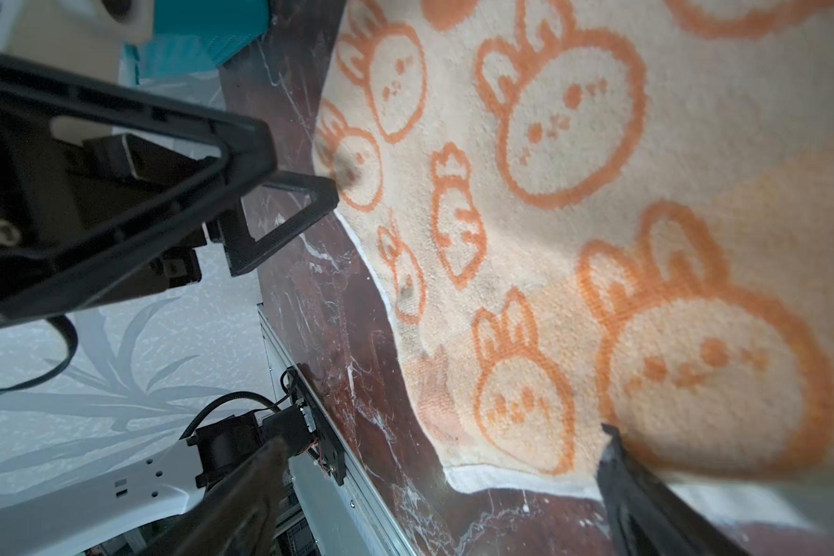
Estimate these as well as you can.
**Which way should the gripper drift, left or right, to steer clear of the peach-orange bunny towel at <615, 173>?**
left

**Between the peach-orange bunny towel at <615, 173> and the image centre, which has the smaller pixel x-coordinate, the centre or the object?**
the centre

